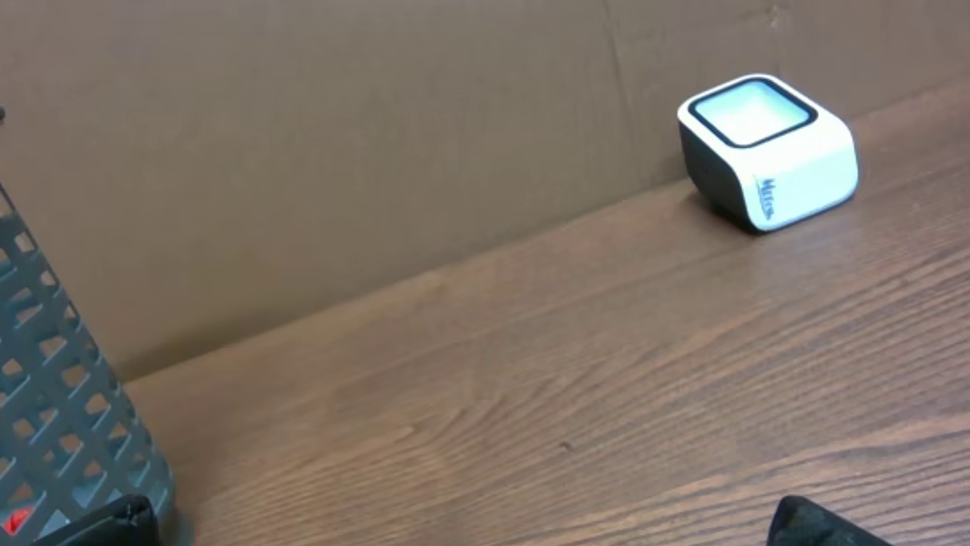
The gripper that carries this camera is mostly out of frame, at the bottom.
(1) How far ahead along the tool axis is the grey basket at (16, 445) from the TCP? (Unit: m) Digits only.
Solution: 0.144
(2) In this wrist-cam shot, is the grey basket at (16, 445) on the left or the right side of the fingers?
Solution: left
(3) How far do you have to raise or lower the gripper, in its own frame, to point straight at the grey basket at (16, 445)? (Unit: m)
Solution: 0.097 down
